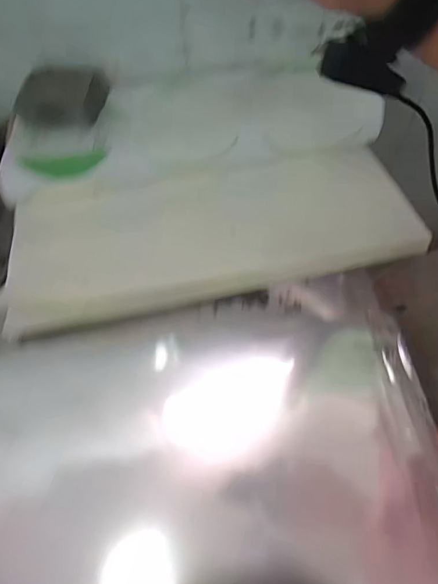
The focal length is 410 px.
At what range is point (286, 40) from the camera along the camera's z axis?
0.61m

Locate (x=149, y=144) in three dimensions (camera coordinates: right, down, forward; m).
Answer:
(-0.092, -0.193, 0.532)

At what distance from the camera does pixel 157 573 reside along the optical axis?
44.7 centimetres

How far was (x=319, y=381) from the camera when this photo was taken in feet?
1.97

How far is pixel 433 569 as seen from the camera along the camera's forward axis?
0.38 meters

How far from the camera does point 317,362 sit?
598mm

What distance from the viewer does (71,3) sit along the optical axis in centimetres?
61.9

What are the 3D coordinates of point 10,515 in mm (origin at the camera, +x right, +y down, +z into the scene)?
(-213, 228, 420)

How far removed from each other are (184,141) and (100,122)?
0.13 metres

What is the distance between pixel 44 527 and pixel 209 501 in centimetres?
19.0

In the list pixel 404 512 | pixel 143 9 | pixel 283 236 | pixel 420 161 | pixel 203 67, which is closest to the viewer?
pixel 404 512

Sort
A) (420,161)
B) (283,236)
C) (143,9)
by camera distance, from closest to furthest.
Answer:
1. (283,236)
2. (143,9)
3. (420,161)

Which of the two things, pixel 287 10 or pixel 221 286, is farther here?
pixel 287 10

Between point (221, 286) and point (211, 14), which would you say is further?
point (211, 14)

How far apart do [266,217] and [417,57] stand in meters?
0.23

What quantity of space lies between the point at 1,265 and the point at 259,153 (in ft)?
1.17

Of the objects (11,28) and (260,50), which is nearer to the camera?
(11,28)

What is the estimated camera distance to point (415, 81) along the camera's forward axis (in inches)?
13.67

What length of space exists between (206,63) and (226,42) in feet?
0.19

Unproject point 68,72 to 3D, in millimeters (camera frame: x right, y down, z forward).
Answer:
(-197, -288, 530)

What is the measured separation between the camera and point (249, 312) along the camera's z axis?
46.9 centimetres

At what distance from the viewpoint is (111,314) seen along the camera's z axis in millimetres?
450

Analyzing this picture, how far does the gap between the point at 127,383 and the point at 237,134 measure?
34.8 centimetres
